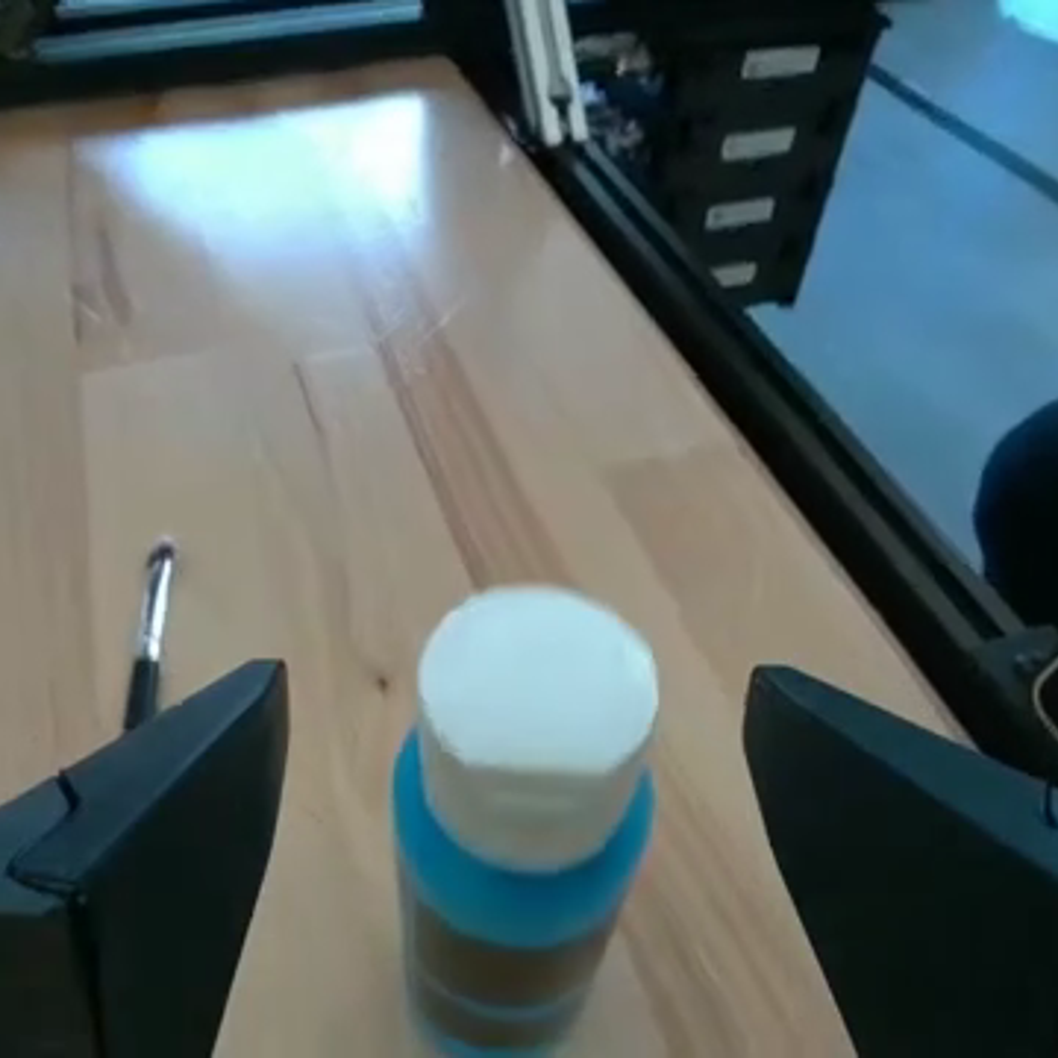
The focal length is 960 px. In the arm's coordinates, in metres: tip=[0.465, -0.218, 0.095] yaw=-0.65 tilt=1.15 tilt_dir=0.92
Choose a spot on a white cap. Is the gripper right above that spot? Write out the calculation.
White cap: pixel (539, 683)
Spot straight below the gripper: (514, 704)
Error right in the picture ≈ 0.003 m
Error up in the picture ≈ -0.002 m
Picture right, in the arm's axes = (cos(yaw), sin(yaw)) = (cos(-0.65), sin(-0.65)) = (0.796, -0.605)
Picture up, in the arm's axes = (-sin(yaw), cos(yaw)) = (0.605, 0.796)
Move = error right × picture right + error up × picture up = 0.003 × (0.796, -0.605) + (-0.002) × (0.605, 0.796) = (0.001, -0.003) m
Target = tip + move = (0.465, -0.218) + (0.001, -0.003) = (0.466, -0.221) m
Length of the move = √(0.001² + (-0.003)²) = 0.003 m
Lined up (within 0.02 m)? 0.003 < 0.02, so yes
